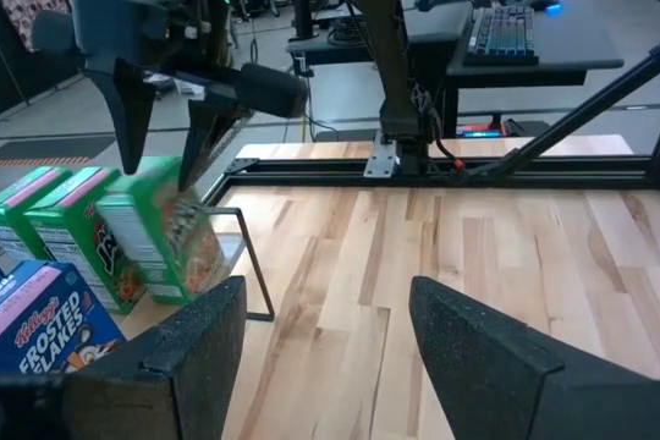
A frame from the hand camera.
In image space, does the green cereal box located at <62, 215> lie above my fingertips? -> Yes.
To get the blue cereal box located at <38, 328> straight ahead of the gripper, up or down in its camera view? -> Down.
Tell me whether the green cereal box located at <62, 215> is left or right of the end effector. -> Left.
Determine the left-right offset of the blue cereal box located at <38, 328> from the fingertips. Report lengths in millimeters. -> 156 millimeters to the left.
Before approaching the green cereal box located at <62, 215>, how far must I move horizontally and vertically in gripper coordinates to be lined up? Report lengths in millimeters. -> 189 millimeters to the left and 43 millimeters down.
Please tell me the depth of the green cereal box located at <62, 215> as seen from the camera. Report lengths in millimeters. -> About 304 millimeters.
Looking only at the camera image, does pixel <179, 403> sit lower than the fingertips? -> Yes.
